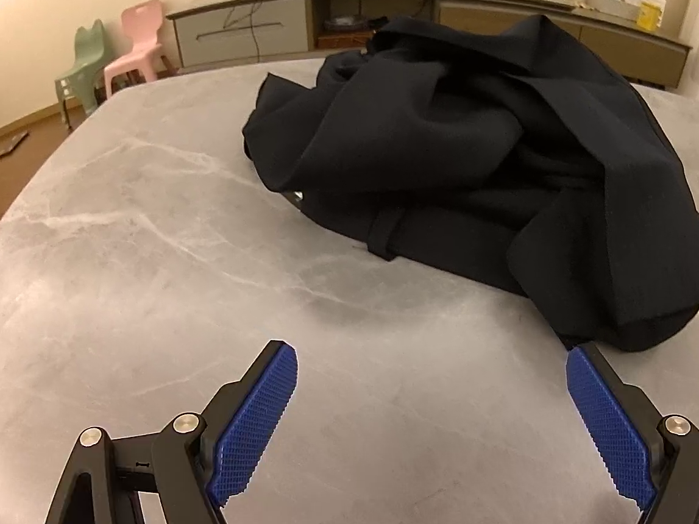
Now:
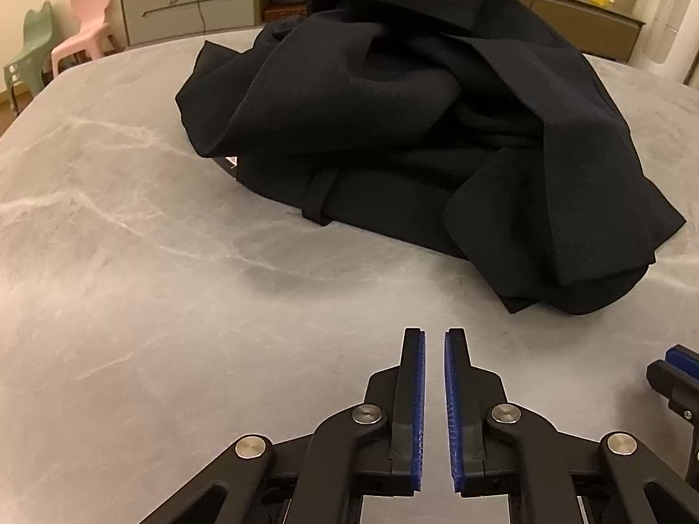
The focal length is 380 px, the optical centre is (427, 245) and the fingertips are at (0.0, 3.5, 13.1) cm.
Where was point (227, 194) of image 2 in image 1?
[291, 225]
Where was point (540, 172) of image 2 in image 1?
[601, 215]
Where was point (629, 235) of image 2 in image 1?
[683, 275]
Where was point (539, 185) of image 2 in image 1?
[601, 228]
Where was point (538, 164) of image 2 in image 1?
[598, 208]
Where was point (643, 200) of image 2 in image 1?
[696, 240]
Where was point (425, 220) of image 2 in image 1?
[488, 259]
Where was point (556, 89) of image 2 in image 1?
[614, 132]
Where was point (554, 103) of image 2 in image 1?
[614, 147]
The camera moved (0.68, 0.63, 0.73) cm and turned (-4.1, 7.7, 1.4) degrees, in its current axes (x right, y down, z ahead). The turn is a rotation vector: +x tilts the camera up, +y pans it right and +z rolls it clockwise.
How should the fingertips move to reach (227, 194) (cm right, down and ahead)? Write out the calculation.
In image 1: (291, 225)
Lens distortion: too large to triangulate
Depth: about 24.2 cm
Right of the camera: about -14.3 cm
Down from the camera: about -3.6 cm
Offset = (right, down, depth) - fingertips = (-14.3, -3.6, 24.2) - (0.0, 3.5, 13.1) = (-14.3, -7.1, 11.1) cm
Between the fingers? no
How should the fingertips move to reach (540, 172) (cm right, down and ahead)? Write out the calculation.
In image 1: (601, 215)
Lens distortion: too large to triangulate
Depth: about 20.5 cm
Right of the camera: about 6.4 cm
Down from the camera: about -4.1 cm
Offset = (right, down, depth) - fingertips = (6.4, -4.1, 20.5) - (0.0, 3.5, 13.1) = (6.4, -7.6, 7.4) cm
Between the fingers? no
